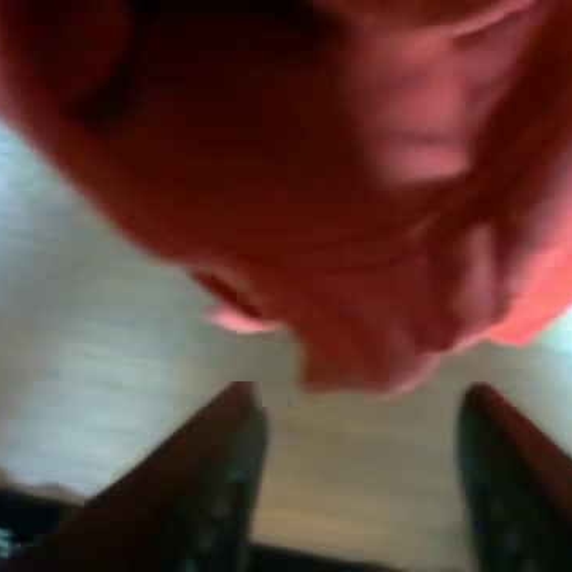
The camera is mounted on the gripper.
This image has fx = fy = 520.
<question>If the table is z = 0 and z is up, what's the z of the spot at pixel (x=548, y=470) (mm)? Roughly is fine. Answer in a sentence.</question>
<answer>The spot at pixel (x=548, y=470) is 98 millimetres above the table.</answer>
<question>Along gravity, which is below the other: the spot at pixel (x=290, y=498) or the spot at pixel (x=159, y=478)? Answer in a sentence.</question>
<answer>Of the spot at pixel (x=290, y=498) and the spot at pixel (x=159, y=478), the spot at pixel (x=290, y=498) is lower.</answer>
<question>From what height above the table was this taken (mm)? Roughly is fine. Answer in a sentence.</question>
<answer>The lens's height over the table is 139 millimetres.</answer>
